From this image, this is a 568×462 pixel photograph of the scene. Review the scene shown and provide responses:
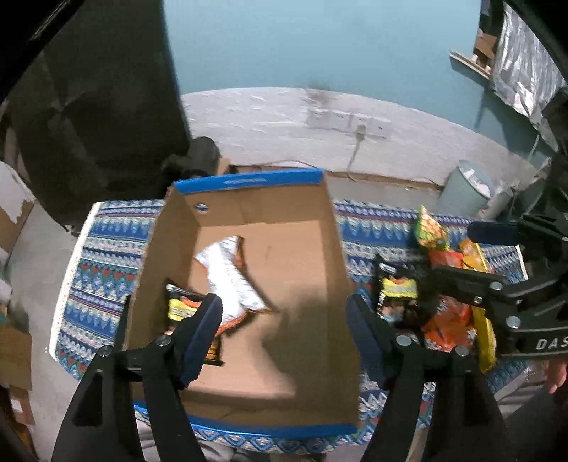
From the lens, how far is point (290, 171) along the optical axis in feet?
0.928

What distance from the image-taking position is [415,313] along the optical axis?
25.9cm

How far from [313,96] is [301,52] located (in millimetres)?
186

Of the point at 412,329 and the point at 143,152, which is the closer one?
the point at 412,329

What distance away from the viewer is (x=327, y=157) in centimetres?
90.8

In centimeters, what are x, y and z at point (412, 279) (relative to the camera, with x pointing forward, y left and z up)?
(28.9, -19.9, -6.1)

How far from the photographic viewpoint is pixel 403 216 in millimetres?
378

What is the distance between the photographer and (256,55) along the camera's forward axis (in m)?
0.539

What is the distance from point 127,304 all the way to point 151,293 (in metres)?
0.148

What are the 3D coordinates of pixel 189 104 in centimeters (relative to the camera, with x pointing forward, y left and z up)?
(69.3, 37.2, 54.1)

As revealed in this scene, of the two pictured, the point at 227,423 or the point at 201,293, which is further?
the point at 201,293

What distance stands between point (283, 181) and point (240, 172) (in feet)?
2.475

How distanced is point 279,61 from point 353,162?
1.807 ft

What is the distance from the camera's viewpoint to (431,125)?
26.36 inches

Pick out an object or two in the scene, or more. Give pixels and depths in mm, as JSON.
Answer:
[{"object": "cardboard box", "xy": [249, 180], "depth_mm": 295}, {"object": "white-and-orange snack bag", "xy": [231, 277], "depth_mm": 255}, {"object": "black-and-yellow packet", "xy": [181, 306], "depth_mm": 245}]

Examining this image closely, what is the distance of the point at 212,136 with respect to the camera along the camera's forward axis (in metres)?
0.834

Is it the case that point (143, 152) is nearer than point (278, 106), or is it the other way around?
point (143, 152)

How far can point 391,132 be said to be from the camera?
750mm
